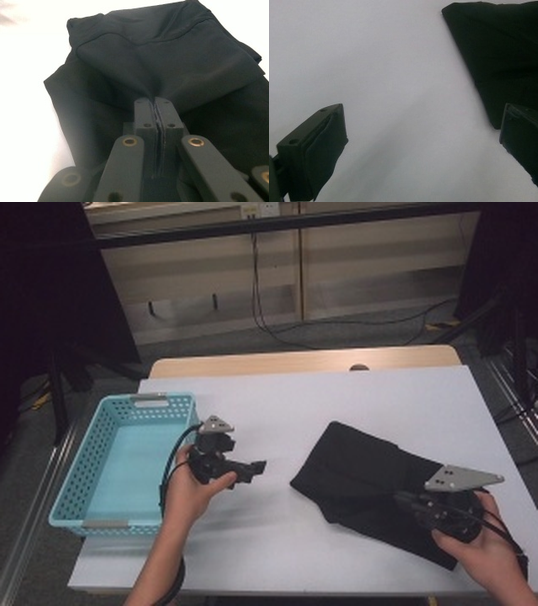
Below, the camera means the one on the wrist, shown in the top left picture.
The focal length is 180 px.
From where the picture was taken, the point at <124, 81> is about 0.172 m away.
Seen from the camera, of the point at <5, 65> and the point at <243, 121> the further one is the point at <5, 65>.
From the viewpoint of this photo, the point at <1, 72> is 0.212 m away.
